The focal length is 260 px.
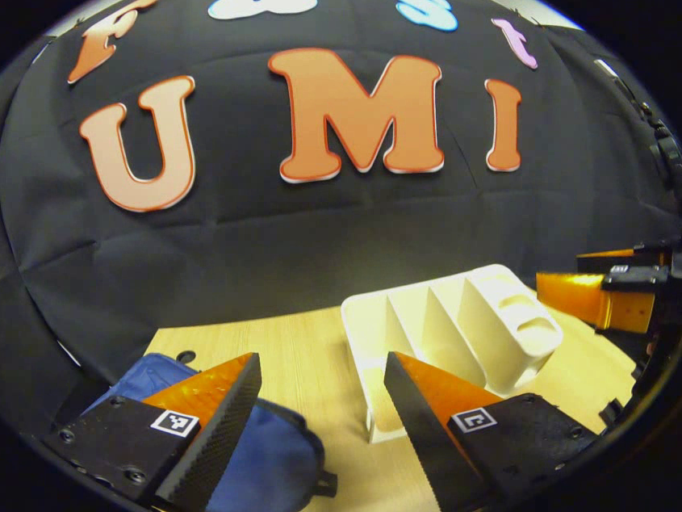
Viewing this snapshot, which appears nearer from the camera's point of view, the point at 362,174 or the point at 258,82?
the point at 258,82

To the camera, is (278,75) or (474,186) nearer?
(278,75)

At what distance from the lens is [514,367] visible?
1.029 ft

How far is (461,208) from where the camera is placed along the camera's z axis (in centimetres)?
61.4

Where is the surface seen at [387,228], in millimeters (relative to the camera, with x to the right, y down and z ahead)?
(113, -73, 606)

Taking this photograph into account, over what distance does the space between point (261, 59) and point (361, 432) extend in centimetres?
78.0

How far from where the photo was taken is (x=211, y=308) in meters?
0.625

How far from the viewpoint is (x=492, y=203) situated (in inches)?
24.74

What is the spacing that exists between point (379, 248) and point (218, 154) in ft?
1.443

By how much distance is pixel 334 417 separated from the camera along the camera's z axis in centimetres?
38.8

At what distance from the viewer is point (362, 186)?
0.522 metres

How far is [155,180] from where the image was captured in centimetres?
40.7

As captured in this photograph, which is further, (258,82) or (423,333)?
(423,333)

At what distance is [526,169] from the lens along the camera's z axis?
600 millimetres

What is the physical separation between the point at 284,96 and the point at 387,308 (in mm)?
488

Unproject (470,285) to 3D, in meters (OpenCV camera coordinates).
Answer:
(0.254, 0.065, 0.459)

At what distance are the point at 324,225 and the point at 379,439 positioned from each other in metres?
0.495
